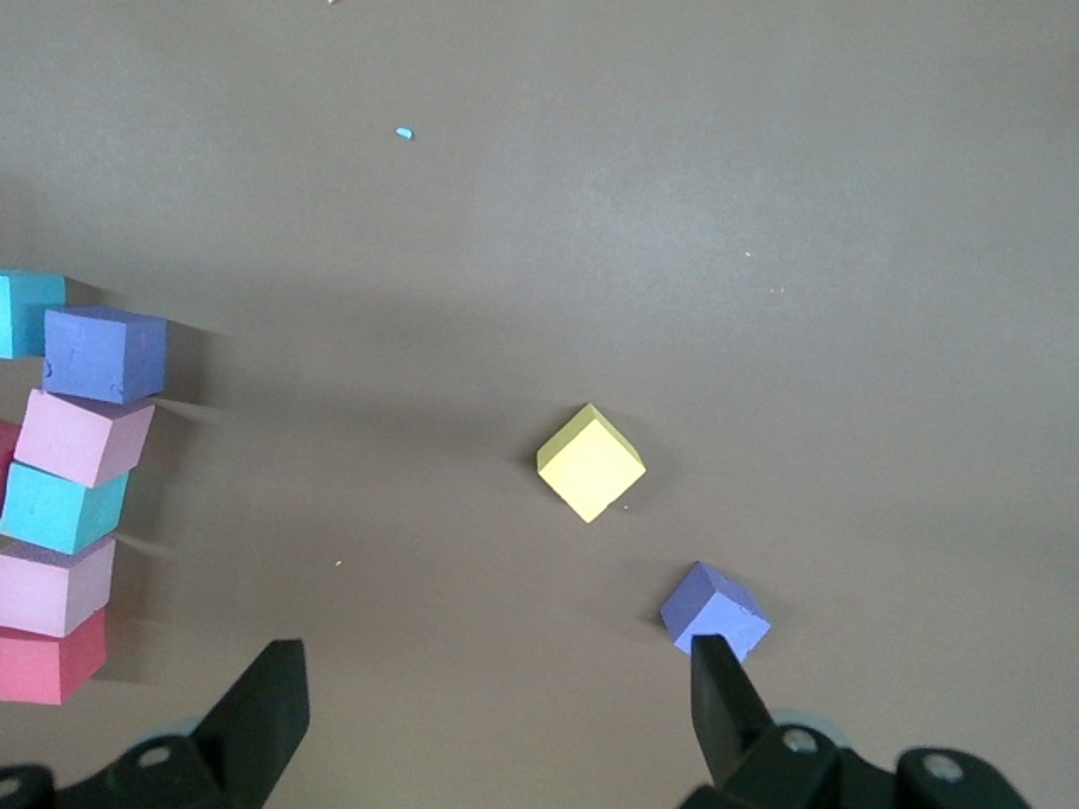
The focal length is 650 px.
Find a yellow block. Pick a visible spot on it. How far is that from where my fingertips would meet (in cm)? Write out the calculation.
Where the fingertips would meet: at (500, 644), depth: about 16.4 cm
Yellow block: at (590, 464), depth: about 50.2 cm
Forward = object depth - fingertip depth = 50.2 - 16.4 = 33.8 cm
Right of the fingertips: about 4.8 cm
Down from the fingertips: about -1.6 cm
Total distance = sqrt(forward^2 + right^2 + down^2) = sqrt(33.8^2 + 4.8^2 + (-1.6)^2) = 34.2 cm
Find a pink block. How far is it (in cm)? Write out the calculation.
Position in the image: (88, 442)
Edge pixels: (71, 479), (92, 402)
Apparent span = sqrt((92 - 71)^2 + (479 - 402)^2) = 80 px
True span: about 6.3 cm
Depth = focal length * true span / apparent span = 650 * 6.3 / 80 = 51.2 cm
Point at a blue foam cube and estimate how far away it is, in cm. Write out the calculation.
Position in the image: (710, 605)
Edge pixels: (674, 590), (750, 648)
Apparent span = sqrt((750 - 674)^2 + (648 - 590)^2) = 96 px
True span: about 7.8 cm
Depth = focal length * true span / apparent span = 650 * 7.8 / 96 = 52.8 cm
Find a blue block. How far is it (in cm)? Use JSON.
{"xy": [103, 353], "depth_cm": 48.0}
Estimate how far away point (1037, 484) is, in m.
0.573
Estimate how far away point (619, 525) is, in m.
0.576
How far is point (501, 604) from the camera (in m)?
0.591
